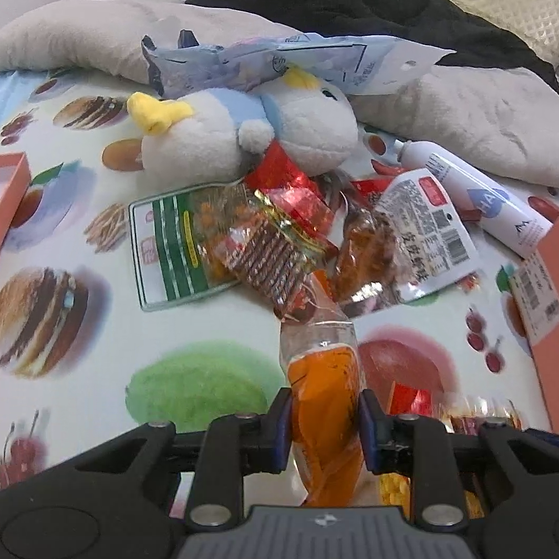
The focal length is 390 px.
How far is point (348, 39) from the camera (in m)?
0.320
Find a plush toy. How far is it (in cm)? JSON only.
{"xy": [207, 136], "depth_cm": 28.1}
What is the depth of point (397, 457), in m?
0.102
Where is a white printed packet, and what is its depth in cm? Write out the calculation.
Pixel: (437, 252)
Edge pixels: (392, 180), (444, 287)
Apparent span = sqrt((444 - 392)^2 + (287 - 180)^2) = 119 px
True span ≈ 11.1 cm
Depth = focal length * true span / apparent span = 390 * 11.1 / 119 = 36.4 cm
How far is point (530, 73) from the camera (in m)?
0.710
